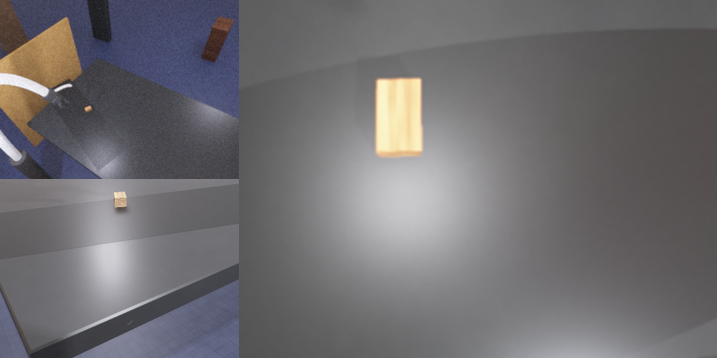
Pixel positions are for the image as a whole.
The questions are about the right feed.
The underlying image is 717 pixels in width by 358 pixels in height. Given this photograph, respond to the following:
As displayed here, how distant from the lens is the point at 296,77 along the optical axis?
22.4 cm

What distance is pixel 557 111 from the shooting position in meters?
0.25

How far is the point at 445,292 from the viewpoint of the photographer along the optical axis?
8.92 inches

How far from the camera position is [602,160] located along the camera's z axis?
0.816 feet

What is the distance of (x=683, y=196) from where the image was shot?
256 millimetres

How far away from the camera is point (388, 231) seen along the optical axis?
225mm

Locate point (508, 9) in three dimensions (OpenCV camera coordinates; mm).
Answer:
(18, -103, 248)

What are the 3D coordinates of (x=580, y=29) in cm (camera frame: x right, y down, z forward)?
(6.3, -9.5, 25.5)

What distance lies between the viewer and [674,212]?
25.4 cm

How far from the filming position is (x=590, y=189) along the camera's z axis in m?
0.25

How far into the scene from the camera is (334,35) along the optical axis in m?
0.23

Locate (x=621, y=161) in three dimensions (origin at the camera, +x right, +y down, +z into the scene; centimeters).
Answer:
(8.7, -1.1, 25.1)
